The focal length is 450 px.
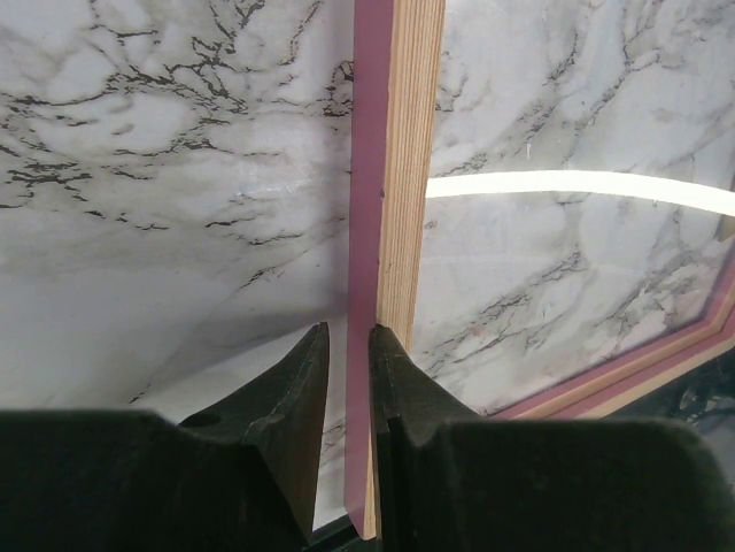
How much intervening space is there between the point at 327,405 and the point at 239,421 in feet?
0.371

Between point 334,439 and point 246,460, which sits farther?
point 334,439

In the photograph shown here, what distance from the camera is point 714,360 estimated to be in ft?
1.334

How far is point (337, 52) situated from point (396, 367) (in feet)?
0.282

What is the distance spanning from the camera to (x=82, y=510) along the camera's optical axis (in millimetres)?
30

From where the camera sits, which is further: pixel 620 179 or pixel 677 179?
pixel 677 179

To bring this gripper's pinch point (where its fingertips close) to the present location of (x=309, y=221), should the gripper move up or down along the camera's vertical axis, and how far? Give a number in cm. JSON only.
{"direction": "up", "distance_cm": 3.8}

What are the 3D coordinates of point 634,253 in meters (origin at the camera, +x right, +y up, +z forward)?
(0.152, 0.016, 0.257)

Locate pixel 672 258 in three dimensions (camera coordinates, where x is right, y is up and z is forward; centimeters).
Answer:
(19.4, 1.5, 28.6)

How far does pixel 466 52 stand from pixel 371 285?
8.1cm

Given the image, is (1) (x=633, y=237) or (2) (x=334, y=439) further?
(1) (x=633, y=237)

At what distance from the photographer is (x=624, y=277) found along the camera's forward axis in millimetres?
264

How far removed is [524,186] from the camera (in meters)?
0.185

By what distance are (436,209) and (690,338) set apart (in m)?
0.303

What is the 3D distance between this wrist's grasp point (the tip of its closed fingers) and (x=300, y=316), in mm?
20

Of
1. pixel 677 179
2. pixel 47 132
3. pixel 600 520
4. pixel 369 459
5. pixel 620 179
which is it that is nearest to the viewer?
pixel 600 520

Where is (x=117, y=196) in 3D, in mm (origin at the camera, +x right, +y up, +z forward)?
(-63, 21, 111)

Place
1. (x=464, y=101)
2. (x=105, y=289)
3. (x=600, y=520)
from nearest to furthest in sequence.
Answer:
1. (x=600, y=520)
2. (x=105, y=289)
3. (x=464, y=101)

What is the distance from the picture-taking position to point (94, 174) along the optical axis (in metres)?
0.106

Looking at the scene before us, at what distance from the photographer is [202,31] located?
0.343 feet

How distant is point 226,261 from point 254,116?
4.2cm

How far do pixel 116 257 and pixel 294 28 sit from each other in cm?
7.5

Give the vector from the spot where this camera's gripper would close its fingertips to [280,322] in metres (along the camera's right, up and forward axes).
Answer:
(-0.024, 0.005, 0.003)

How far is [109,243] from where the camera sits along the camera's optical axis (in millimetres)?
115

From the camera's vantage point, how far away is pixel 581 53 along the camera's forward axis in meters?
0.168

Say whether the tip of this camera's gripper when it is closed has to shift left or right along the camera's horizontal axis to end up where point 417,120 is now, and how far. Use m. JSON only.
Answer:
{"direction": "right", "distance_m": 0.020}

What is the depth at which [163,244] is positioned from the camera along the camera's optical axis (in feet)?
0.399
